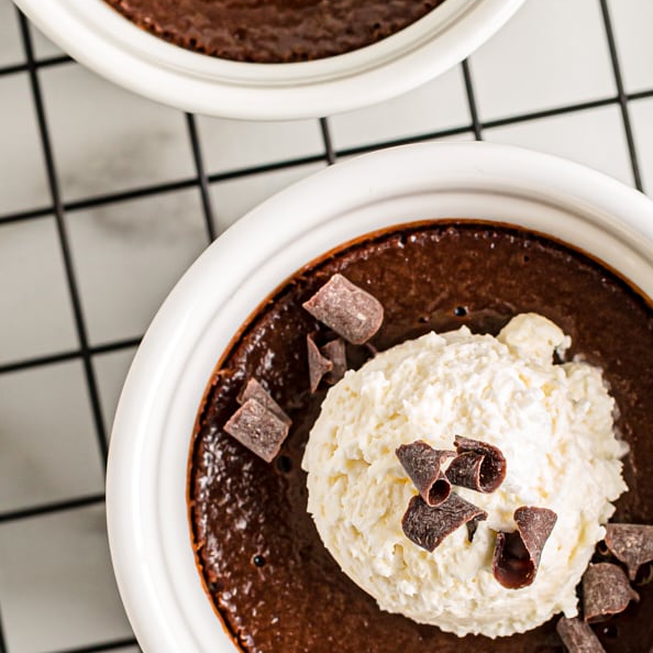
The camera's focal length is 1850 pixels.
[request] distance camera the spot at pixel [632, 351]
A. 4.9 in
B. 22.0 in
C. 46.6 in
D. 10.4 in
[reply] D
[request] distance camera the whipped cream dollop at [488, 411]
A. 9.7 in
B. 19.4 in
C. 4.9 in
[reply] A
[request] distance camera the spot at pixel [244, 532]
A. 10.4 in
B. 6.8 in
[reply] A
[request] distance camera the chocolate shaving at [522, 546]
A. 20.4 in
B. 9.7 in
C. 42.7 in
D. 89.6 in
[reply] B
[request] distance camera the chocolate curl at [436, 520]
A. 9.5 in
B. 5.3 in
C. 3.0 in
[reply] A
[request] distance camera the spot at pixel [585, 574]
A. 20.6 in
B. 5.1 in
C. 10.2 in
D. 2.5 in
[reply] C
